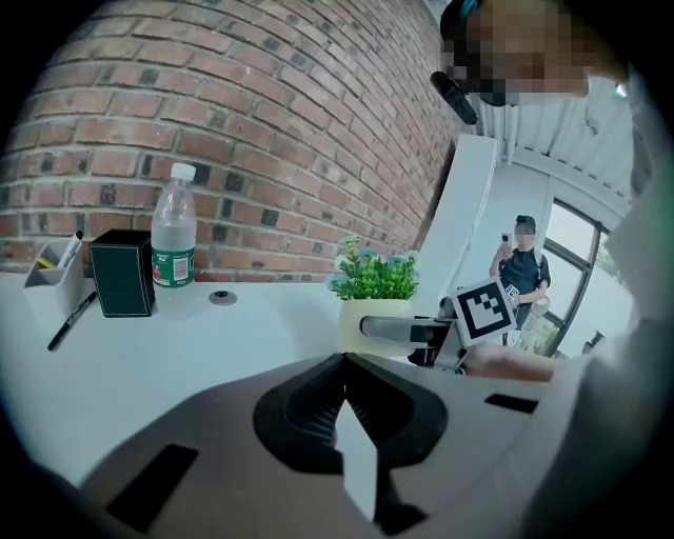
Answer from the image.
Operator: Looking at this photo, what's the depth of pixel <447, 148> in cm? Reply in plain English.
Robot: 79.5 cm from the camera.
Operator: Along the optical axis, what's the offset from pixel <395, 345> to pixel <225, 243> in cm? Reply in plain English.
Robot: Pixel <225, 243> is 13.9 cm farther back.
Operator: Can you tell me which is farther away, pixel <245, 135> or pixel <468, 278>? Reply in plain English.
Robot: It would be pixel <468, 278>.
Operator: Depth reading at pixel <337, 236> in cm? Reply in plain English.
Robot: I'd estimate 53.9 cm.
